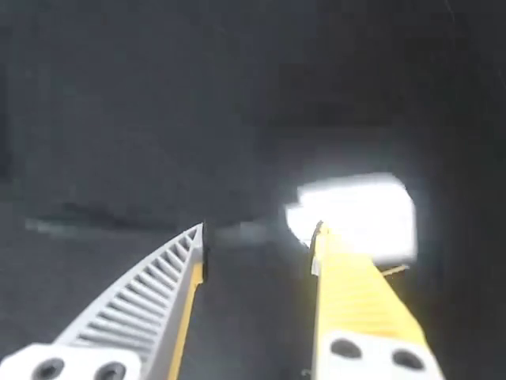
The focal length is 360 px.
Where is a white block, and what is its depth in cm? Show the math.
Pixel: (356, 214)
Opposite edges: (286, 221), (415, 217)
Size in the image = √((415 − 286)² + (221 − 217)²) = 129 px
Physical size ≈ 6.7 cm
Depth = focal length × physical size / size in the image = 360 × 6.7 / 129 = 18.7 cm
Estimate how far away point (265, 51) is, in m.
0.166
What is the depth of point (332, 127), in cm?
17.6
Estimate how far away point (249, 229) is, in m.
0.188
